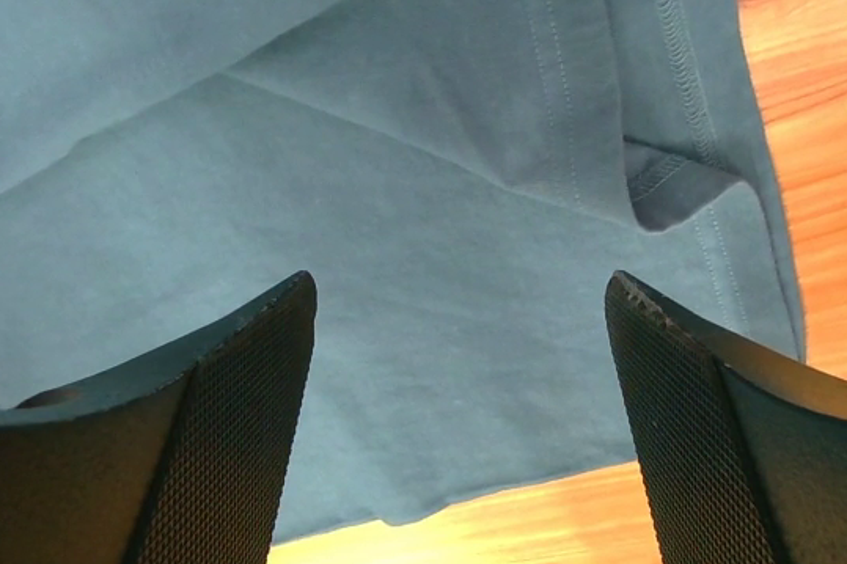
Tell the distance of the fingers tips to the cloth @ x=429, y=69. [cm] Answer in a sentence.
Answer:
It's 7.3 cm.
